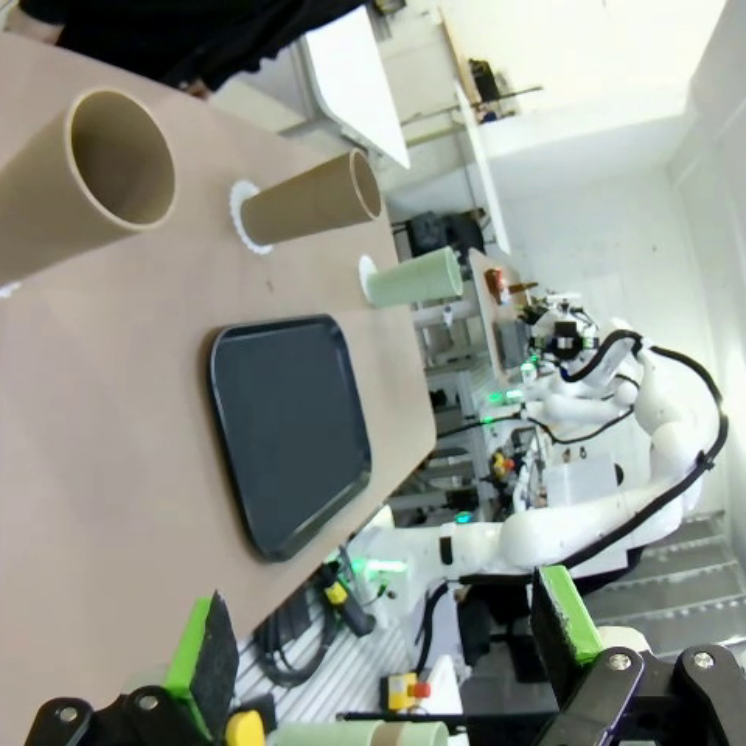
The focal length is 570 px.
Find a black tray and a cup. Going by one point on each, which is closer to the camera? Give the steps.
Black tray: pixel (288, 412), depth ≈ 68.9 cm
Cup: pixel (78, 209), depth ≈ 25.1 cm
Compare the depths: 25.1 < 68.9
Answer: cup
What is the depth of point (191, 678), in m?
0.094
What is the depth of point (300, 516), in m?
0.667
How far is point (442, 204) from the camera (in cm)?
403.5
